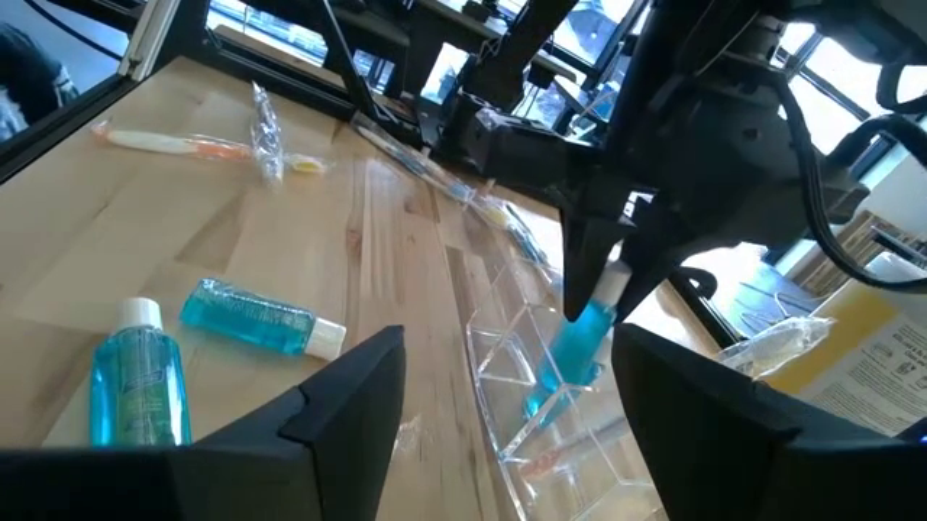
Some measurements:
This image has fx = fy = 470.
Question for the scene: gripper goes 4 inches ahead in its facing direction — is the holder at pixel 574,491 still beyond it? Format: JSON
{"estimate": true}
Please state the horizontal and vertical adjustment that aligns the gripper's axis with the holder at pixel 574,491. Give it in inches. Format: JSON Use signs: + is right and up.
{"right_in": 2.2, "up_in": -7.8}
